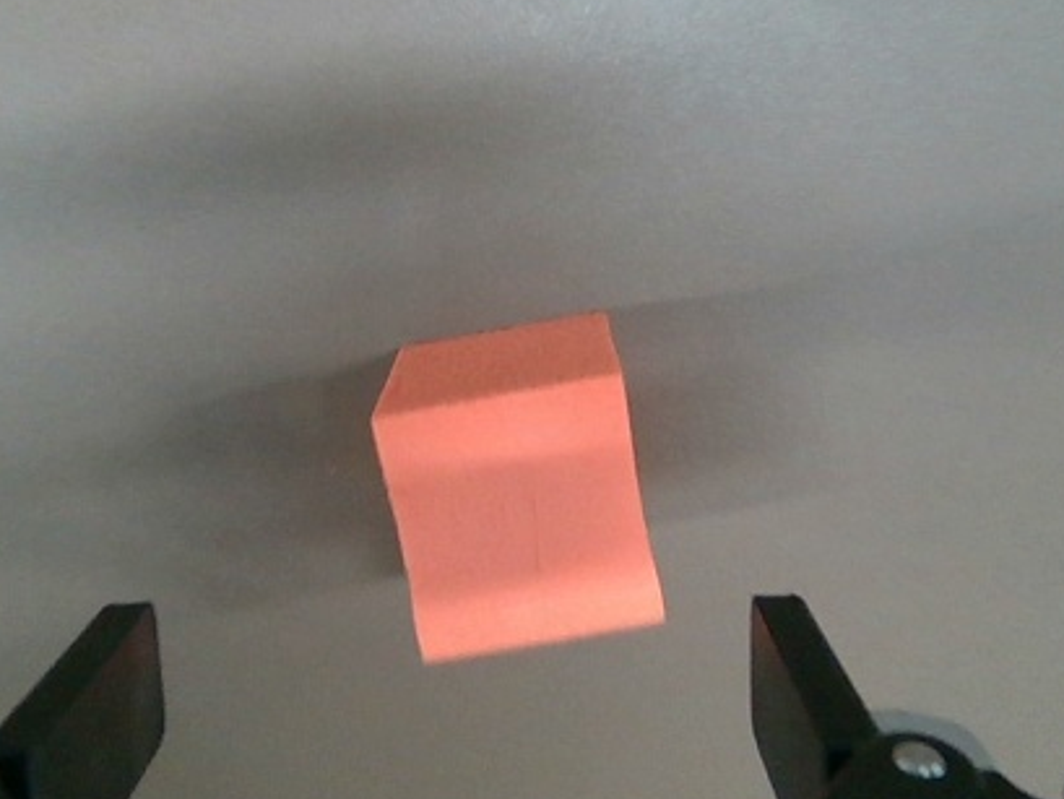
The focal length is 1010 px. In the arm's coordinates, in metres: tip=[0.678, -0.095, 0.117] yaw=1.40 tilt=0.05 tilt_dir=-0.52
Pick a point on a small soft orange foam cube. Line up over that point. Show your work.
Small soft orange foam cube: pixel (503, 433)
Where the gripper would land: (480, 459)
Offset right in the picture ≈ 0.005 m
Offset up in the picture ≈ 0.007 m
Picture right, in the arm's axes = (cos(yaw), sin(yaw)) = (cos(1.40), sin(1.40)) = (0.170, 0.985)
Picture up, in the arm's axes = (-sin(yaw), cos(yaw)) = (-0.985, 0.170)
Move = offset right × picture right + offset up × picture up = 0.005 × (0.170, 0.985) + 0.007 × (-0.985, 0.170) = (-0.006, 0.006) m
New position = tip + move = (0.678, -0.095) + (-0.006, 0.006) = (0.672, -0.089) m
Length of the move = √((-0.006)² + 0.006²) = 0.008 m
Lined up before the move (within 0.02 m)? 0.008 < 0.02, so yes
